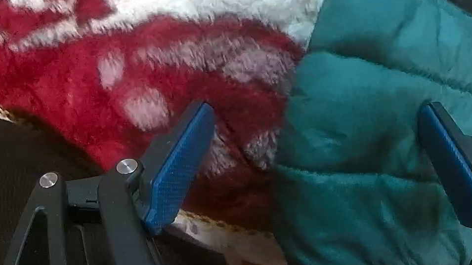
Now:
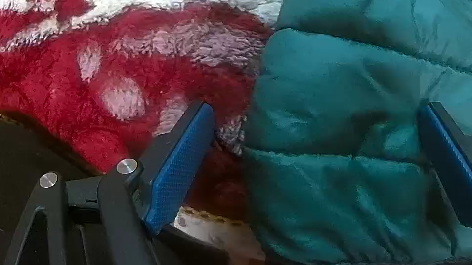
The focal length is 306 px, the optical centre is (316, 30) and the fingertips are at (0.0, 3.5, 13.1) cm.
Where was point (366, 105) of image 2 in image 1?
[392, 126]
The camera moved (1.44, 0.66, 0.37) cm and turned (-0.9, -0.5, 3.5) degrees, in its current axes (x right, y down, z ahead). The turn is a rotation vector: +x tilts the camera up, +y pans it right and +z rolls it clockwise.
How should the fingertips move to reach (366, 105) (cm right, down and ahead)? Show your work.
Same point in image 1: (392, 126)
Lens distortion: too large to triangulate
Depth by eye ≈ 10.5 cm
Right of the camera ≈ 1.8 cm
Down from the camera ≈ 2.7 cm
Offset = (right, down, depth) - fingertips = (1.8, 2.7, 10.5) - (0.0, 3.5, 13.1) = (1.8, -0.8, -2.6) cm
Would the fingertips close on that exact spot? maybe
